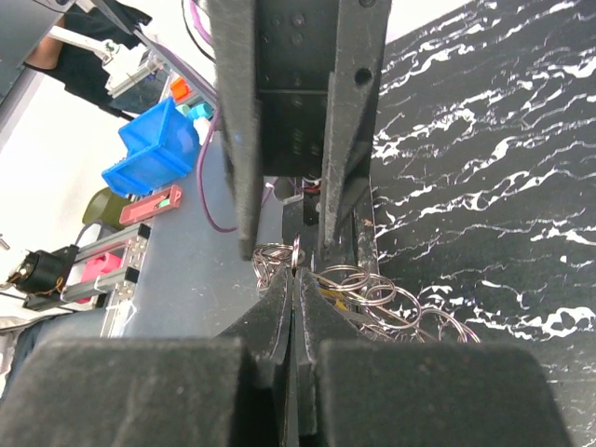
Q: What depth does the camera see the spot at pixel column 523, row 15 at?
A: 52.8cm
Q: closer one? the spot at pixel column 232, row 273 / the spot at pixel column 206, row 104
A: the spot at pixel column 232, row 273
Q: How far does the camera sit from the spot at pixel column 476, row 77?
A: 52.5cm
